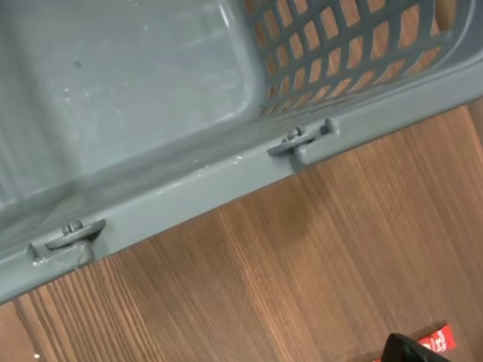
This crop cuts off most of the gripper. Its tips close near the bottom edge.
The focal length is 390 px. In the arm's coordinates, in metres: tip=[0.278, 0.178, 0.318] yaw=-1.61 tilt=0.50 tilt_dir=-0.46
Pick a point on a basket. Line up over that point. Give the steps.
Basket: pixel (29, 128)
Going straight down, the gripper lands at: (118, 247)
Error right in the picture ≈ -0.088 m
Error up in the picture ≈ 0.118 m
Picture right, in the arm's axes = (cos(yaw), sin(yaw)) = (cos(-1.61), sin(-1.61)) = (-0.039, -0.999)
Picture up, in the arm's axes = (-sin(yaw), cos(yaw)) = (0.999, -0.039)
Move = error right * picture right + error up * picture up = -0.088 * (-0.039, -0.999) + 0.118 * (0.999, -0.039) = (0.121, 0.083) m
Target = tip + move = (0.278, 0.178) + (0.121, 0.083) = (0.399, 0.261) m
Distance to move = sqrt(0.121^2 + 0.083^2) = 0.147 m
Lined up before the move (within 0.02 m)? 0.147 >= 0.02, so no
